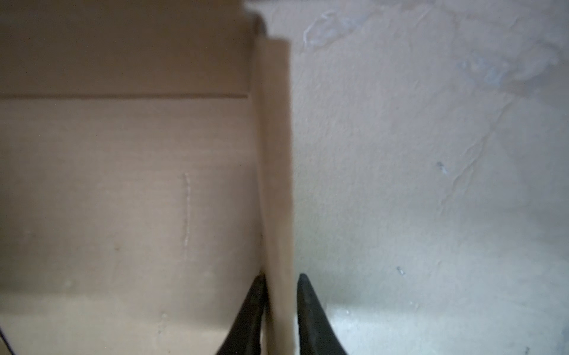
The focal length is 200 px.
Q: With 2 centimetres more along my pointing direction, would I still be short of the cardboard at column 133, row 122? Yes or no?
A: Yes.
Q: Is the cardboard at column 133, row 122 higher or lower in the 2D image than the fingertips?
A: In the 2D image, the cardboard at column 133, row 122 appears higher than the fingertips.
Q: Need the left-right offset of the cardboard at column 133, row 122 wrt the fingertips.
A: The off-center distance of the cardboard at column 133, row 122 from the gripper centerline is 7.6 centimetres to the left.
